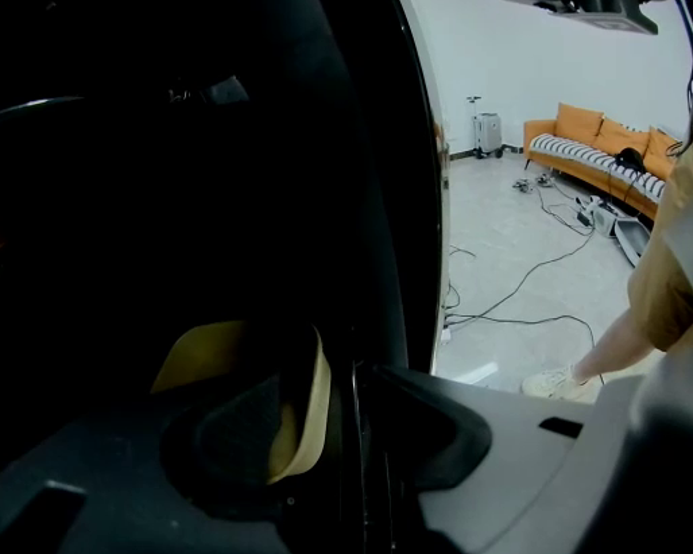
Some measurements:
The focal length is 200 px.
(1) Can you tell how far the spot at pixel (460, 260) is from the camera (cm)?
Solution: 149.3
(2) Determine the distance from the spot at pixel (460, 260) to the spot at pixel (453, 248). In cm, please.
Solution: 15.0
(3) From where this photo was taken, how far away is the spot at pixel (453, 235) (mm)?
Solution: 1713
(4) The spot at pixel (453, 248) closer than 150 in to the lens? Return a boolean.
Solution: True
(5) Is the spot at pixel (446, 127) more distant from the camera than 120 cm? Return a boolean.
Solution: True
